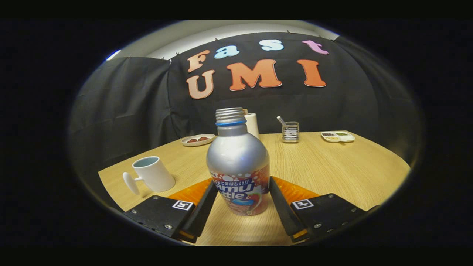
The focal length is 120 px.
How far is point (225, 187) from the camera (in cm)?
11.3
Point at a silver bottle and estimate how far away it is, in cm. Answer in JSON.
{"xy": [238, 162], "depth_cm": 10.2}
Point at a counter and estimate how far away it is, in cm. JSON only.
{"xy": [333, 166], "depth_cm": 23.0}
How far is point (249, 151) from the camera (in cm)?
10.7
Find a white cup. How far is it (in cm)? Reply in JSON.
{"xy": [153, 173], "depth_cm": 19.9}
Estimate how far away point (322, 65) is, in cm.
55.3
